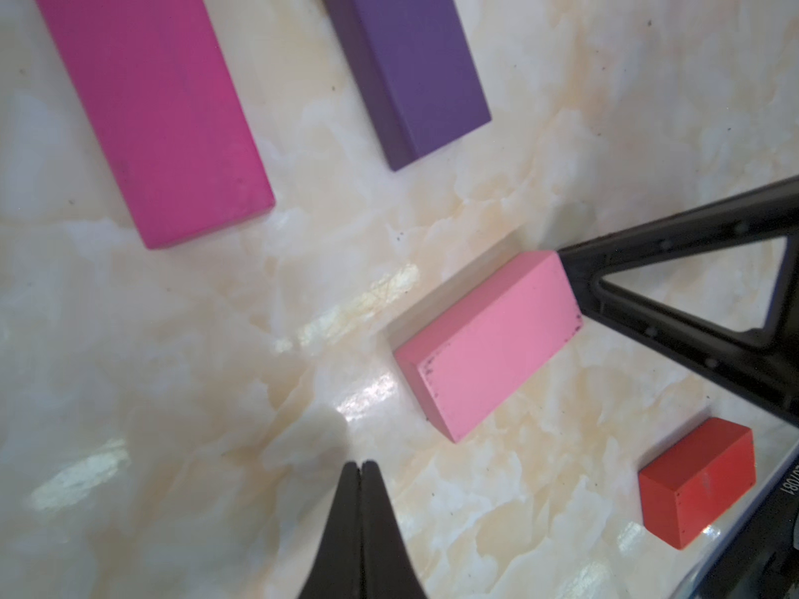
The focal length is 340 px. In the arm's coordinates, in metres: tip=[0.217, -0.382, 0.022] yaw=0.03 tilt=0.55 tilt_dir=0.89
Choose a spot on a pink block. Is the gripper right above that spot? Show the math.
Pink block: at (489, 345)
Where the gripper would land: (351, 463)
Gap right in the picture ≈ 0.036 m
Gap up in the picture ≈ 0.036 m
Picture right, in the arm's axes = (cos(yaw), sin(yaw)) = (cos(0.03), sin(0.03)) = (1.000, 0.030)
Picture up, in the arm's axes = (-sin(yaw), cos(yaw)) = (-0.030, 1.000)
Move = gap right * picture right + gap up * picture up = 0.036 * (1.000, 0.030) + 0.036 * (-0.030, 1.000) = (0.035, 0.037) m
Target = tip + move = (0.217, -0.382) + (0.035, 0.037) = (0.252, -0.345) m
Length of the move = sqrt(0.035^2 + 0.037^2) = 0.051 m
Lined up (within 0.02 m)? 0.051 >= 0.02, so no
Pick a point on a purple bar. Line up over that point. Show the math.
Purple bar: at (411, 78)
Where the gripper would land: (351, 463)
Gap right in the picture ≈ 0.011 m
Gap up in the picture ≈ 0.103 m
Picture right, in the arm's axes = (cos(yaw), sin(yaw)) = (cos(0.03), sin(0.03)) = (1.000, 0.030)
Picture up, in the arm's axes = (-sin(yaw), cos(yaw)) = (-0.030, 1.000)
Move = gap right * picture right + gap up * picture up = 0.011 * (1.000, 0.030) + 0.103 * (-0.030, 1.000) = (0.008, 0.103) m
Target = tip + move = (0.217, -0.382) + (0.008, 0.103) = (0.225, -0.279) m
Length of the move = sqrt(0.008^2 + 0.103^2) = 0.103 m
Lined up to begin with (within 0.02 m)? 0.103 >= 0.02, so no
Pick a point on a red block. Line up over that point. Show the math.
Red block: at (696, 482)
Where the gripper would land: (351, 463)
Gap right in the picture ≈ 0.155 m
Gap up in the picture ≈ -0.033 m
Picture right, in the arm's axes = (cos(yaw), sin(yaw)) = (cos(0.03), sin(0.03)) = (1.000, 0.030)
Picture up, in the arm's axes = (-sin(yaw), cos(yaw)) = (-0.030, 1.000)
Move = gap right * picture right + gap up * picture up = 0.155 * (1.000, 0.030) + (-0.033) * (-0.030, 1.000) = (0.156, -0.028) m
Target = tip + move = (0.217, -0.382) + (0.156, -0.028) = (0.373, -0.410) m
Length of the move = sqrt(0.156^2 + (-0.028)^2) = 0.158 m
Lined up to begin with (within 0.02 m)? 0.158 >= 0.02, so no
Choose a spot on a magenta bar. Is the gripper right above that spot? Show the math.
Magenta bar: at (156, 113)
Where the gripper would land: (351, 463)
Gap right in the picture ≈ -0.045 m
Gap up in the picture ≈ 0.086 m
Picture right, in the arm's axes = (cos(yaw), sin(yaw)) = (cos(0.03), sin(0.03)) = (1.000, 0.030)
Picture up, in the arm's axes = (-sin(yaw), cos(yaw)) = (-0.030, 1.000)
Move = gap right * picture right + gap up * picture up = -0.045 * (1.000, 0.030) + 0.086 * (-0.030, 1.000) = (-0.048, 0.085) m
Target = tip + move = (0.217, -0.382) + (-0.048, 0.085) = (0.169, -0.297) m
Length of the move = sqrt((-0.048)^2 + 0.085^2) = 0.098 m
Lined up (within 0.02 m)? 0.098 >= 0.02, so no
